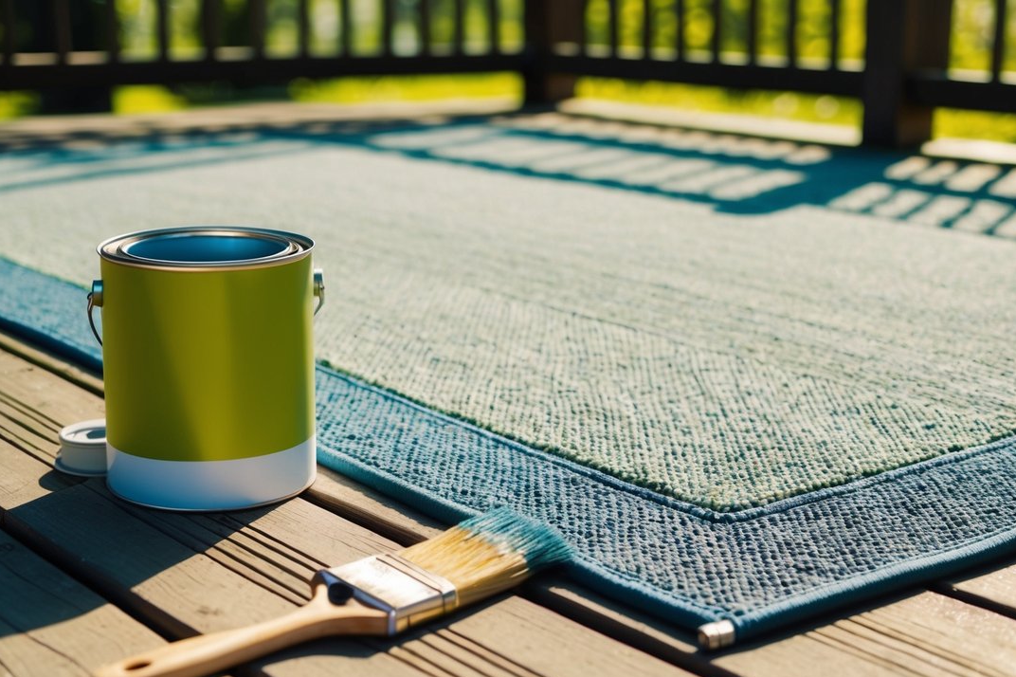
The longest measurement of the paintbrush bristle is around 76 mm.
The z-distance from the camera to the wooden paintbrush handle located at (227, 649) is 827 mm.
